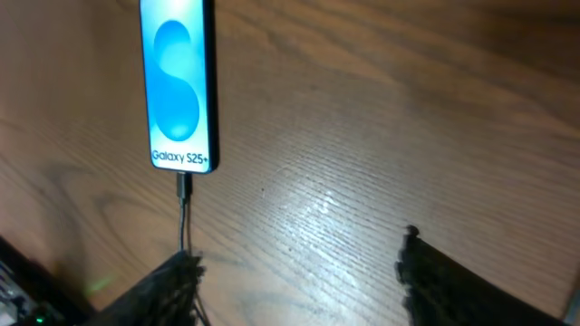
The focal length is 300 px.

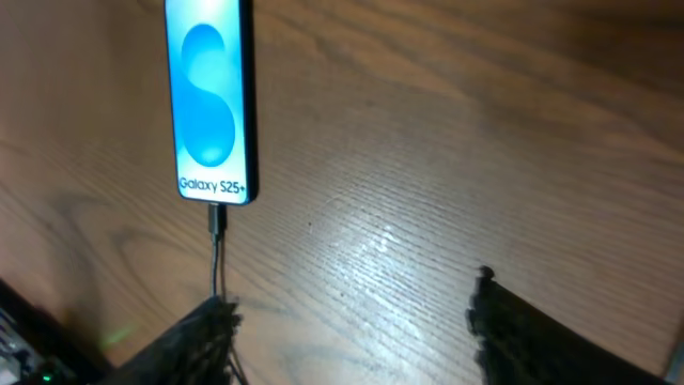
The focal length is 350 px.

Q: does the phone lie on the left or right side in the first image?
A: left
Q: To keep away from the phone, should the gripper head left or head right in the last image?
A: right
